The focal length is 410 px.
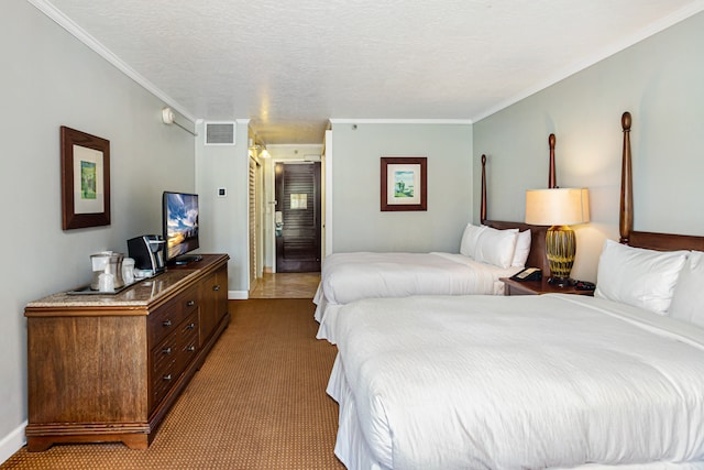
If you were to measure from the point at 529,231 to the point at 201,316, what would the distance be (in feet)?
10.2

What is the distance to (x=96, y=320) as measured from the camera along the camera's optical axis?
216 cm

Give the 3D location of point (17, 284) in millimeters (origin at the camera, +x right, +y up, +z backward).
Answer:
(-1774, -262, -2152)

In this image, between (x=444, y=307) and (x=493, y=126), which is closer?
(x=444, y=307)

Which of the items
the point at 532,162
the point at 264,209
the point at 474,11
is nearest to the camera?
the point at 474,11

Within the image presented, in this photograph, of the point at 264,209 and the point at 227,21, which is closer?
the point at 227,21

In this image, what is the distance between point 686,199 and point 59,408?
3.77 meters

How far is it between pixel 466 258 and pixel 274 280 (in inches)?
154

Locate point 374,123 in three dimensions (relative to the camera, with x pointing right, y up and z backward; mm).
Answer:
(305, 1504, -5500)

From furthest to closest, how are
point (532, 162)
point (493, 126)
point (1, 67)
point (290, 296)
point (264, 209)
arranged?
1. point (264, 209)
2. point (290, 296)
3. point (493, 126)
4. point (532, 162)
5. point (1, 67)

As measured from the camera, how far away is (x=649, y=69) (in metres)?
2.71

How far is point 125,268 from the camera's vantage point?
8.71 ft

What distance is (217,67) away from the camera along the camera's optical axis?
134 inches

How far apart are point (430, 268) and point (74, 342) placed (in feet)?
9.18

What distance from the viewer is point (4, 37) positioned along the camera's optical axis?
206 centimetres

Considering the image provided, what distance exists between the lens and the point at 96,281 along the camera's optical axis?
245 centimetres

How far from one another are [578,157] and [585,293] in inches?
46.3

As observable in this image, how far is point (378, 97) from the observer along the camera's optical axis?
436 centimetres

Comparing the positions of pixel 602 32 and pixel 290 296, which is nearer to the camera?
pixel 602 32

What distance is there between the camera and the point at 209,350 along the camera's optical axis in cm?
361

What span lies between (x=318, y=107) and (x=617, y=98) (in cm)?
298

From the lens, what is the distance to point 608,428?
4.40 ft

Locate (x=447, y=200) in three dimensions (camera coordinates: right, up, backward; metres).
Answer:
(1.32, 0.47, -5.65)
